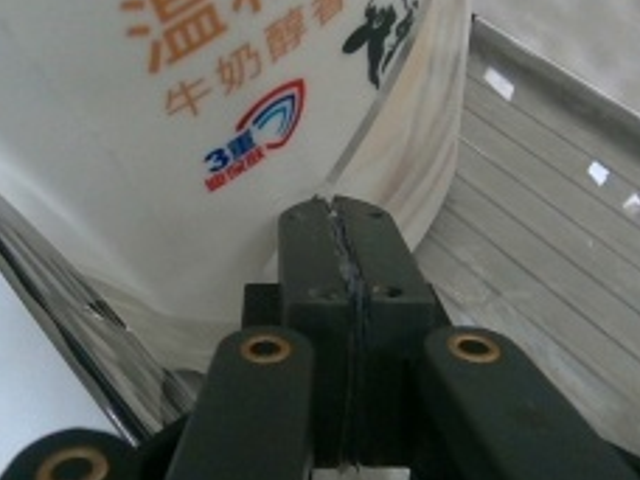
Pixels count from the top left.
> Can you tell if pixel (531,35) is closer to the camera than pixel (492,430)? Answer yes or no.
no
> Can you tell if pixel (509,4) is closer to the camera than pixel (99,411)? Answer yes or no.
no
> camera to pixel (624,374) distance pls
The camera is 6.2 in from pixel (624,374).
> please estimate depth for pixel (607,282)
Estimated at 6.5 in.
